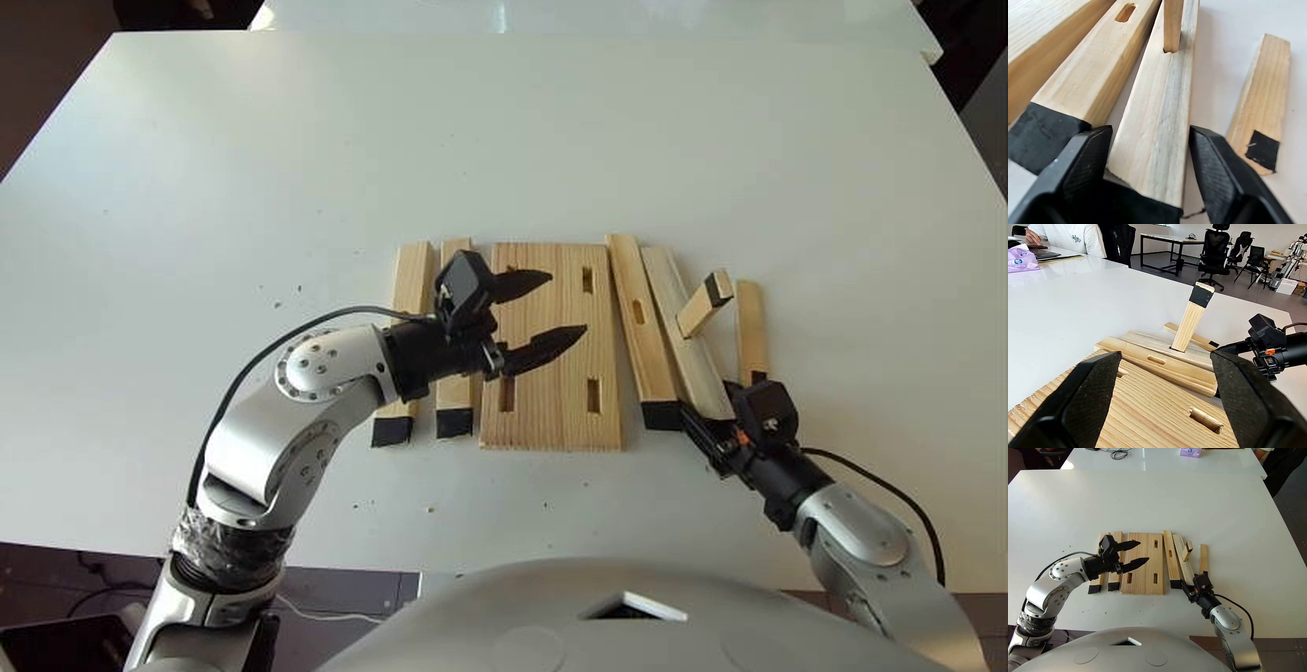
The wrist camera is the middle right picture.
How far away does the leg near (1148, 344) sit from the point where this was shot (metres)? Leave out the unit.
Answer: 0.278
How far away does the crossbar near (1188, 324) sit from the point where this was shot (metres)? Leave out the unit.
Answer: 0.237
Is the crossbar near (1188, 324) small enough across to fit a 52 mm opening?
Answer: yes
